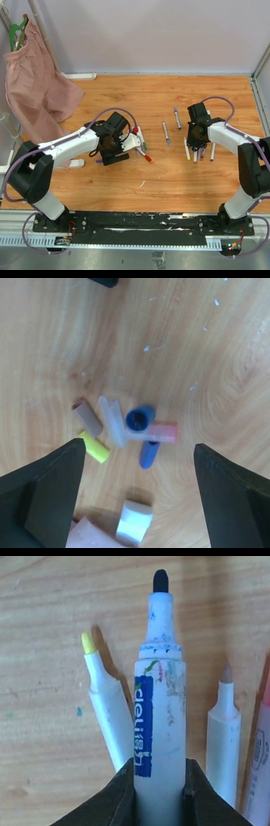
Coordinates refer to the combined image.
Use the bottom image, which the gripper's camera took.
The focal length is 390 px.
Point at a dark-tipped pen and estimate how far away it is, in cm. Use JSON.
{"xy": [159, 703], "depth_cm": 10.5}
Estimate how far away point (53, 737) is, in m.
0.162
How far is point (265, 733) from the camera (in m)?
0.146
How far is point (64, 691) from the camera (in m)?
0.152
